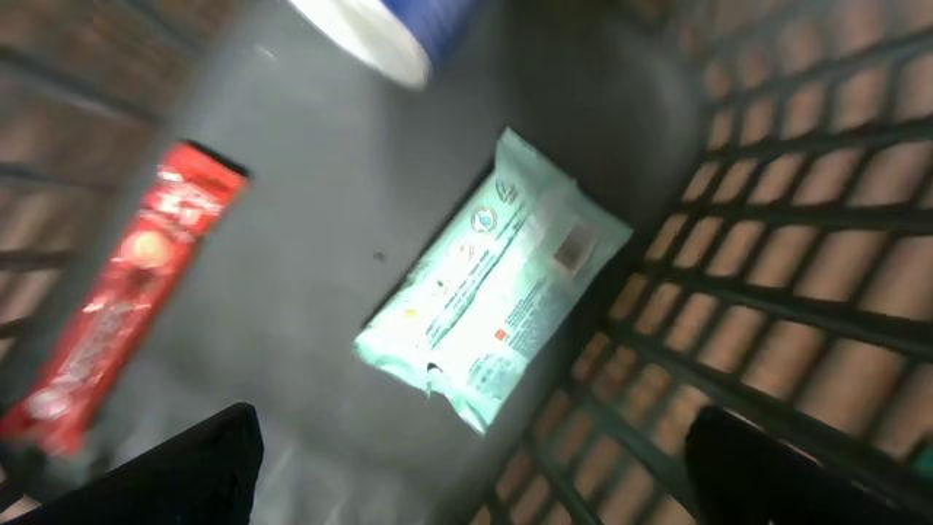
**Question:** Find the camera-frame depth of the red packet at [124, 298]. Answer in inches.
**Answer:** Around 8.9 inches.

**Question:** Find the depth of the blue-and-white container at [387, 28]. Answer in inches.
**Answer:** Around 7.4 inches.

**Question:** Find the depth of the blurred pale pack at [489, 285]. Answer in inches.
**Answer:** Around 9.4 inches.

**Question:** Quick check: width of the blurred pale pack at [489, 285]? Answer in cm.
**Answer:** Approximately 8.0 centimetres.

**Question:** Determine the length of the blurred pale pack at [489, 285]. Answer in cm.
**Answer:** It's 13.9 centimetres long.

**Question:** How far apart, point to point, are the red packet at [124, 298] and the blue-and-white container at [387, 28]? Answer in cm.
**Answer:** Roughly 17.8 centimetres in a straight line.

